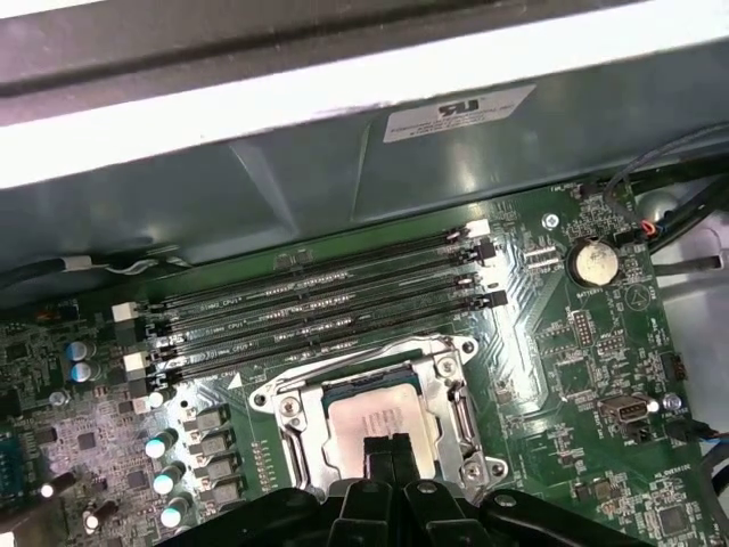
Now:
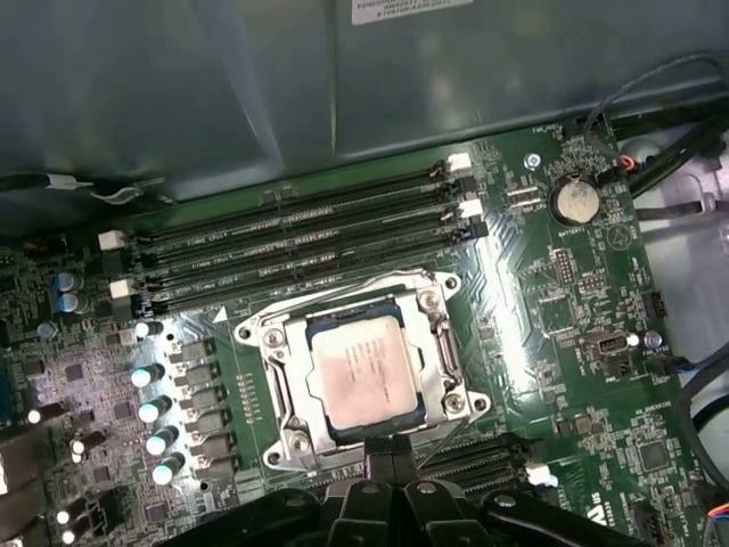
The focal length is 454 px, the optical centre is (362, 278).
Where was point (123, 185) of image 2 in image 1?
[137, 257]
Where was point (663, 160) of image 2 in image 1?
[682, 216]
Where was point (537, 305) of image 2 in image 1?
[554, 368]
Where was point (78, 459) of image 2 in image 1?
[91, 531]
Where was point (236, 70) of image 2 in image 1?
[261, 179]
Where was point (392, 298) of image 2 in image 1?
[409, 364]
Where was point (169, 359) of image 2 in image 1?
[183, 426]
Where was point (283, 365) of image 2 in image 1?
[299, 433]
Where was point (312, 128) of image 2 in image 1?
[332, 208]
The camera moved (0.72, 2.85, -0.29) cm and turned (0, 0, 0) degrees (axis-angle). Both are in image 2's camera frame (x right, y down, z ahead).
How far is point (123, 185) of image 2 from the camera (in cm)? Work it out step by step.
In image 1: (137, 257)
Lens distortion: small
Without the rotation = (137, 257) rotated by (0, 0, 0) degrees = (137, 257)
Shift in y = 257 - 185 = 72 px
Pixels from centre = 257 - 278 = -21 px
Depth = (focal length × move down - pixels from centre × move ahead) / shift = (454 × 2.85 - (-21) × (-0.29)) / 72 = (1293.9 - 6.09) / 72 = 1287.81 / 72 = 17.9 cm
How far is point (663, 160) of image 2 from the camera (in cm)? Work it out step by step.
In image 1: (682, 216)
Lens distortion: small
Without the rotation = (682, 216) rotated by (0, 0, 0) degrees = (682, 216)
Shift in y = 216 - 160 = 56 px
Pixels from centre = 216 - 278 = -62 px
Depth = (focal length × move down - pixels from centre × move ahead) / shift = (454 × 2.85 - (-62) × (-0.29)) / 56 = (1293.9 - 17.98) / 56 = 1275.92 / 56 = 22.8 cm
